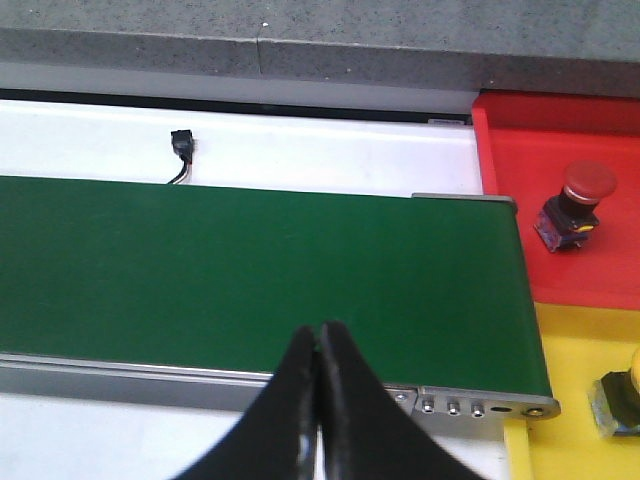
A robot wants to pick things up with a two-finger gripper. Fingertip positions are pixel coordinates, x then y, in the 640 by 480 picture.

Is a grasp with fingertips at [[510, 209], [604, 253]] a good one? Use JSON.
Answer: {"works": false, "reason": "misses"}

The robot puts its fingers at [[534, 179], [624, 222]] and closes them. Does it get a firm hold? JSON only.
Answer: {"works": true}

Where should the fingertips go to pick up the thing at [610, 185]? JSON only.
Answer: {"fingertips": [[539, 187], [614, 219]]}

